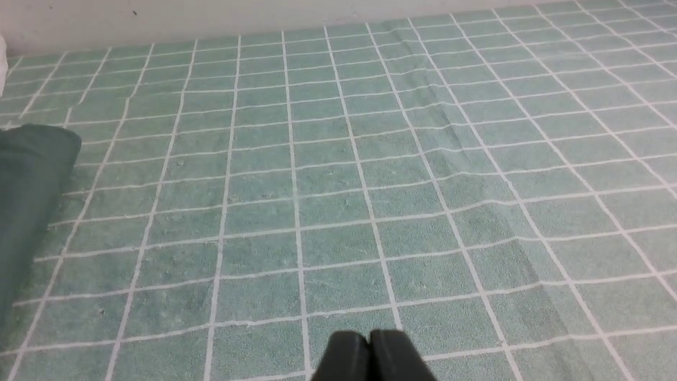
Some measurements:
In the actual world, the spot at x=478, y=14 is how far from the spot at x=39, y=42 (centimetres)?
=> ~50.6 centimetres
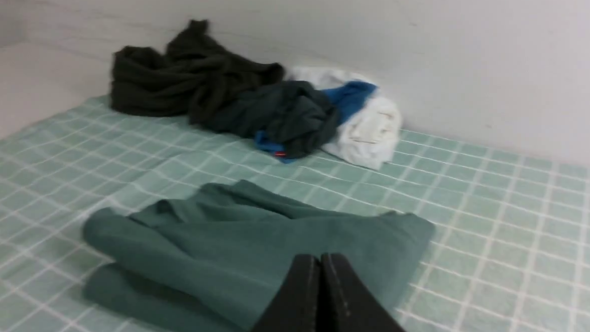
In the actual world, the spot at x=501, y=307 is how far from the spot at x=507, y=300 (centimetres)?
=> ~1.4 centimetres
